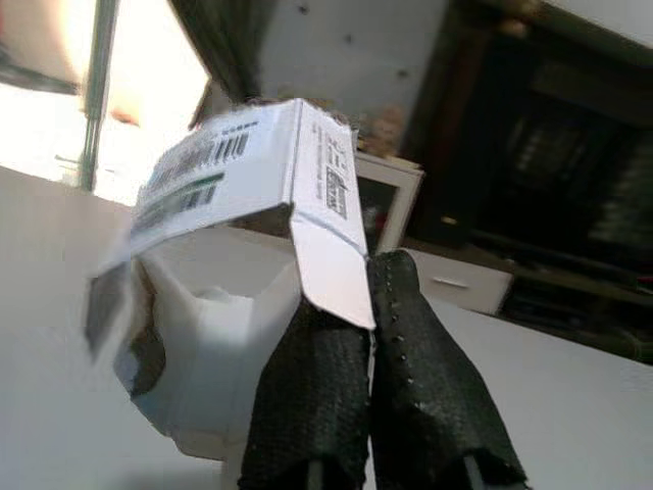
Give me the range from the camera to the spot at pixel [190, 146]. In mm, please. Roughly is fine.
Answer: ~115 millimeters
Give me the range from the camera to the spot at pixel [350, 230]. In mm, please. Roughly is fine.
Answer: ~90 millimeters
Give me the range from the camera to the spot at pixel [368, 335]. In mm, please. Roughly is fine.
Answer: ~68 millimeters
Give me the range from the camera to the spot at pixel [42, 434]. In mm, please. Roughly is fine.
Answer: ~238 millimeters
Give me the range from the camera to the spot at pixel [382, 336]. In mm, please. Roughly is fine.
Answer: ~67 millimeters
